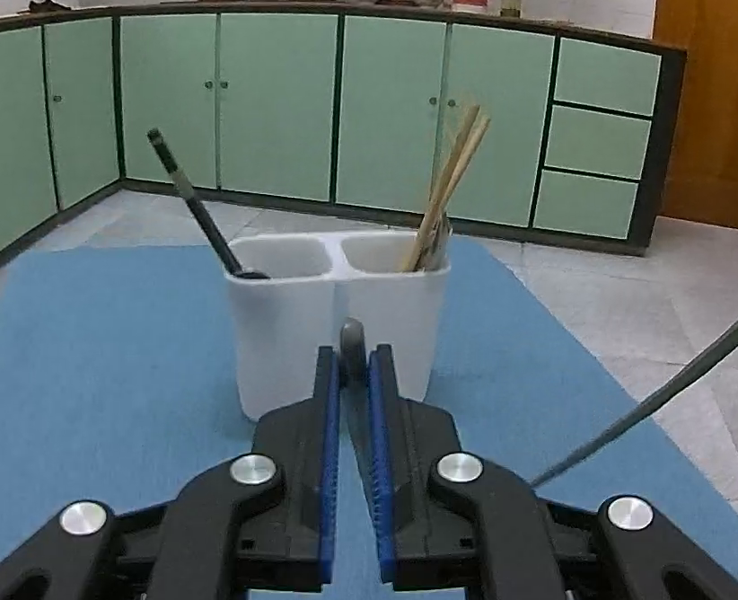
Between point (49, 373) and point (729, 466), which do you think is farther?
point (729, 466)

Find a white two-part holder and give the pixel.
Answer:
(329, 327)

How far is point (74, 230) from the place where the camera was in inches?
69.39

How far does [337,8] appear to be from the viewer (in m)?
1.633

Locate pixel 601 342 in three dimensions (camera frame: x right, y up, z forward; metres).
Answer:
(0.631, -0.131, 1.404)

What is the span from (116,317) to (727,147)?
2.557 meters

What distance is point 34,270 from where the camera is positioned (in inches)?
20.96

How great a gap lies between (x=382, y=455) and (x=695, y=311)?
70.85 inches

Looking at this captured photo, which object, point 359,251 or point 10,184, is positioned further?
point 10,184

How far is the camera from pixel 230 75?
5.970 feet

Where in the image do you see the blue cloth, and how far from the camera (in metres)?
(83, 418), 0.366 metres

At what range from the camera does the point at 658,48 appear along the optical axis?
4.859 ft

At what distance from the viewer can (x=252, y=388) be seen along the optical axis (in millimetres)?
370

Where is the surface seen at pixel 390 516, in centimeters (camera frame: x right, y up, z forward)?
(0.3, -3.1, 7.5)

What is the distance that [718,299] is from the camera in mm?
1621

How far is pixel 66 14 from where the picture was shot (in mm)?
1512

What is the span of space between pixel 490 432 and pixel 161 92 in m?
1.956

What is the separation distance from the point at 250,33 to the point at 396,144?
65.0 cm

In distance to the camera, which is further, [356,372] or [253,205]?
[253,205]
